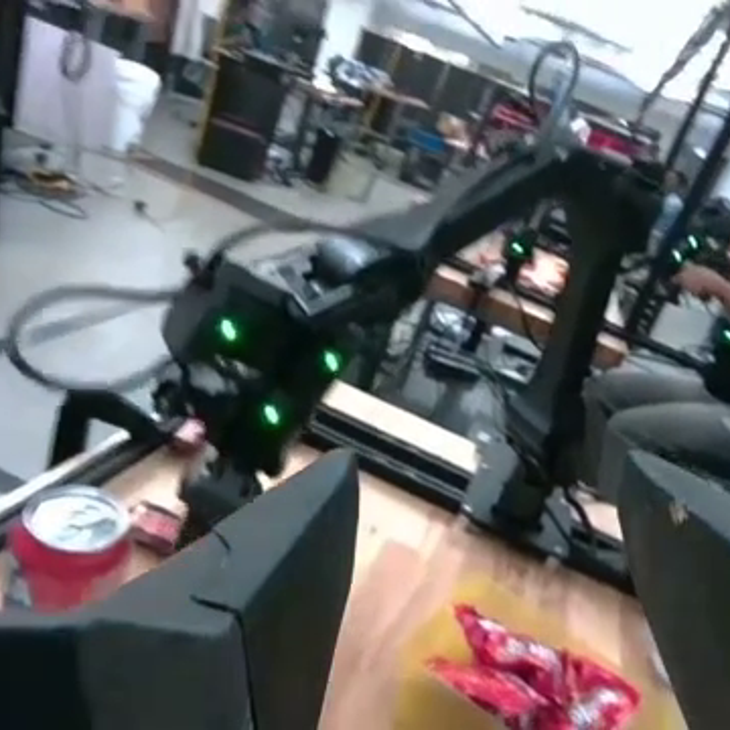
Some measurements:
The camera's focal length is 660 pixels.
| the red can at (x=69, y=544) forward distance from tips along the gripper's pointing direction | 212 mm |
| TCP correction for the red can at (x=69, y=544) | 215 mm left, 160 mm down |
